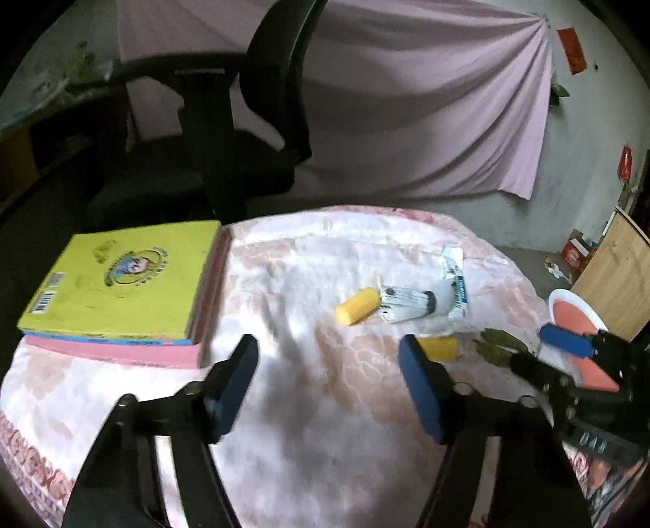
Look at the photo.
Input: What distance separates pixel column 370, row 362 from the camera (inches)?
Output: 5.6 inches
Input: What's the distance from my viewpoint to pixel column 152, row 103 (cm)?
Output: 51.2 centimeters
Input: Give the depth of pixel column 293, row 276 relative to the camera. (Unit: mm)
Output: 177 millimeters
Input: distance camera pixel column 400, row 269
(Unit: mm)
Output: 197 millimeters
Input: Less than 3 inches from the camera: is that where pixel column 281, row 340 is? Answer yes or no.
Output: no
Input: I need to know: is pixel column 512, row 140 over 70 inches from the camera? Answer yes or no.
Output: no
